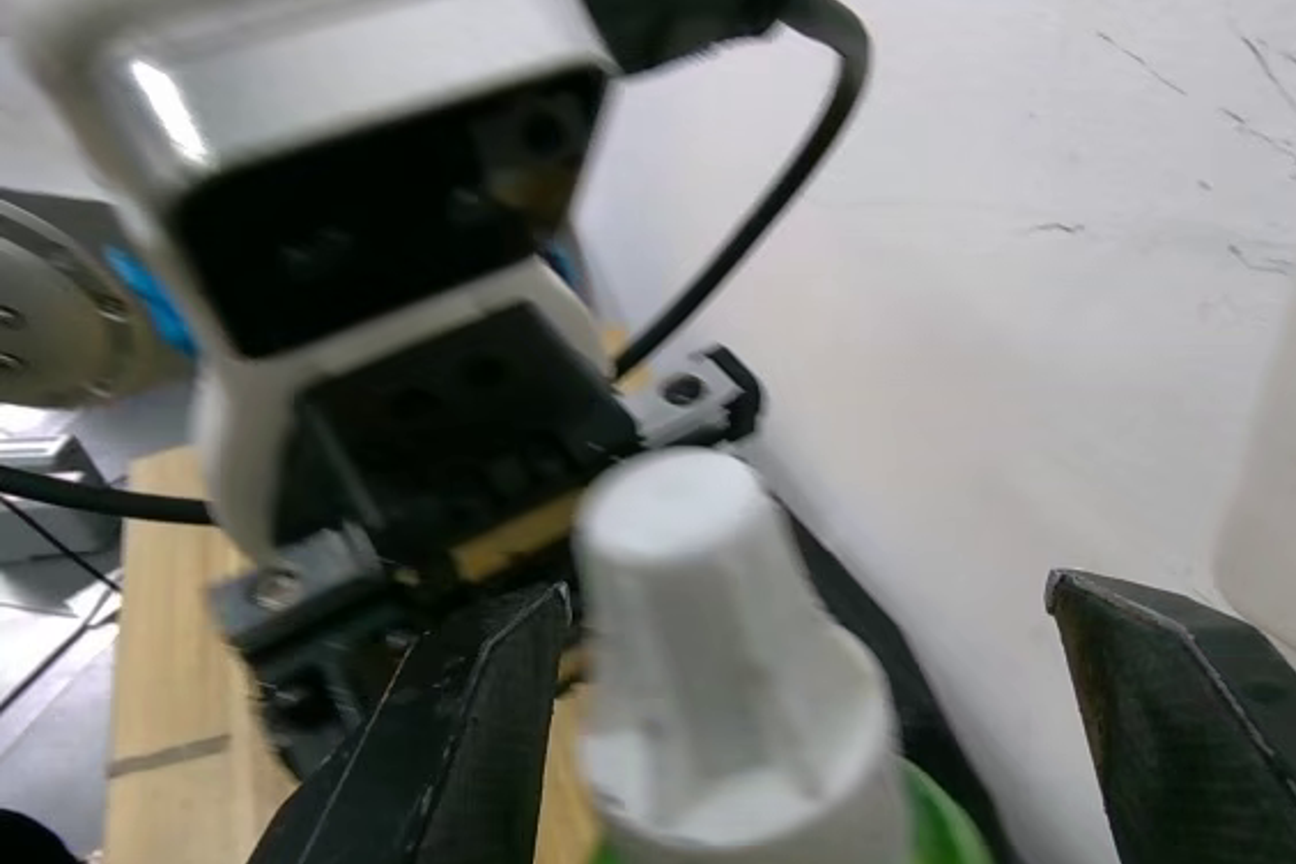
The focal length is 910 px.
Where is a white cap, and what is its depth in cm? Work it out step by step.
Position in the image: (738, 750)
Endpoints: (583, 736), (884, 686)
Size in pixels = sqrt((884 - 583)^2 + (736 - 686)^2) = 305 px
True size: about 2.6 cm
Distance from the camera = focal length * true size / size in pixels = 910 * 2.6 / 305 = 7.8 cm
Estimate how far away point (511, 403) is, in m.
0.120
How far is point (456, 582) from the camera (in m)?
0.119
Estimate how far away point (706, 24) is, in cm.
11.0
